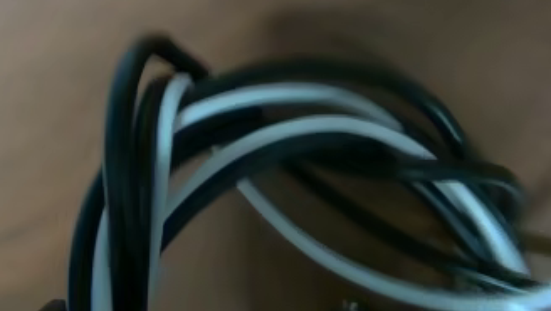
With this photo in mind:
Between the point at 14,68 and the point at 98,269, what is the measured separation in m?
0.150

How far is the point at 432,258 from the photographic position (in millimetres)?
143

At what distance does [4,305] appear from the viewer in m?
0.192

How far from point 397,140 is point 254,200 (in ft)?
0.146

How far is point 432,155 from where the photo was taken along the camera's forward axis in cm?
14.0

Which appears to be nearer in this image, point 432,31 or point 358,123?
point 358,123

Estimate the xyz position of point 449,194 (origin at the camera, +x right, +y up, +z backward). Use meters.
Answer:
(0.041, -0.009, -0.138)

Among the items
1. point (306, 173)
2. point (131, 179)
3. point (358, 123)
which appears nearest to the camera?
point (131, 179)

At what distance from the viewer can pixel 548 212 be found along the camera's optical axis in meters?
0.142

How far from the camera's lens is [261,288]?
0.162 metres

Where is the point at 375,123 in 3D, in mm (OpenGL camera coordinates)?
(23, 8, -133)

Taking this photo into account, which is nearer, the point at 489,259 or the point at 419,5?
the point at 489,259

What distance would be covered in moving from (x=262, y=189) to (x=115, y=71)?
0.213 feet

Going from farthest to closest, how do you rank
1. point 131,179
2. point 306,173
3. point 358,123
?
point 306,173
point 358,123
point 131,179

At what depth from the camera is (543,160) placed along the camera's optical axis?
14.4 cm

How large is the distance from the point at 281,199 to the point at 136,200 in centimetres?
7.4

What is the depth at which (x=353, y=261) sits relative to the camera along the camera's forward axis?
0.495 ft

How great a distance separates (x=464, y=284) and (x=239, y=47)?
0.312 ft

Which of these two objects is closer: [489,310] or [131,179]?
[131,179]

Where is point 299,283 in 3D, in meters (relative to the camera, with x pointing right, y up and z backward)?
(0.006, -0.036, -0.159)

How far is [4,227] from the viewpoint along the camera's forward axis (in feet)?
0.647

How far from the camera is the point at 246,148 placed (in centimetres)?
12.2
